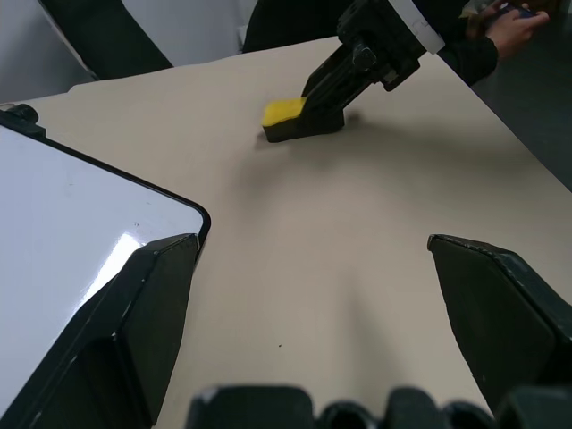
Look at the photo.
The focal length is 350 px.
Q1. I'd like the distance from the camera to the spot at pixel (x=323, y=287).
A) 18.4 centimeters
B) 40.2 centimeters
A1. A

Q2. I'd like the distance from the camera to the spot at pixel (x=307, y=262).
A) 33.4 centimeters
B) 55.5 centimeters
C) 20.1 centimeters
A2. C

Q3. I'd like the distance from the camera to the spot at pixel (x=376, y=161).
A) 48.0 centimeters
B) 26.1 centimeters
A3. B

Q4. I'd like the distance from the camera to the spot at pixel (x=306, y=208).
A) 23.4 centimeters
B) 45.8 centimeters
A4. A

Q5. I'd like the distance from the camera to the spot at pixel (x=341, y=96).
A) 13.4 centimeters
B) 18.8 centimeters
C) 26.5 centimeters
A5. C

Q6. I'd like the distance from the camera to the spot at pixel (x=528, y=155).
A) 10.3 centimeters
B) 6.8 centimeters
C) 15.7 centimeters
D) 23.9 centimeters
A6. D

